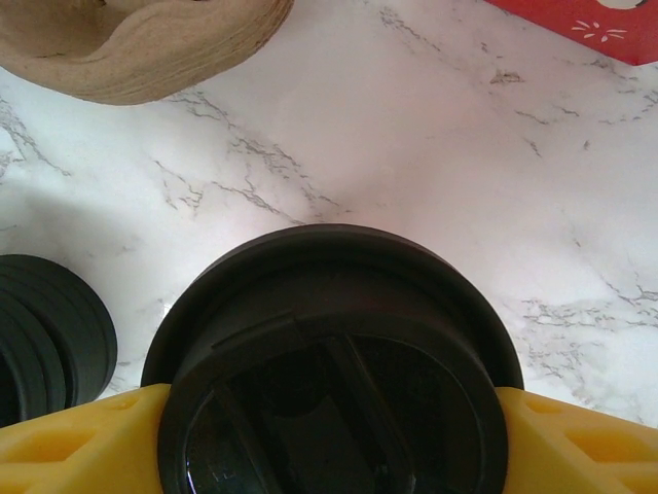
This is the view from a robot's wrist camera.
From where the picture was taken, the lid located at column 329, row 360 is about 7.8cm away.
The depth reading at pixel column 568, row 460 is 6.1cm.
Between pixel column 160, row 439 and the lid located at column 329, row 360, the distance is 3.8cm.
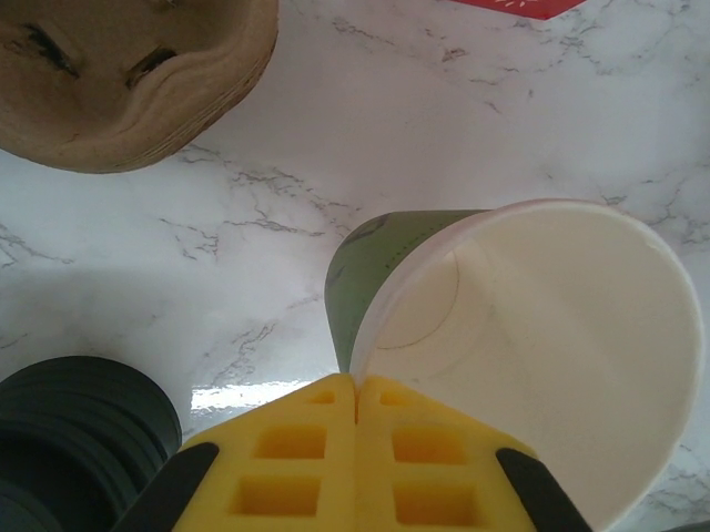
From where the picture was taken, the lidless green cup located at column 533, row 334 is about 15.2cm away.
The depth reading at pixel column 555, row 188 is 24.5cm.
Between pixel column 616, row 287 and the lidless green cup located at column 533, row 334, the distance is 3.7cm.
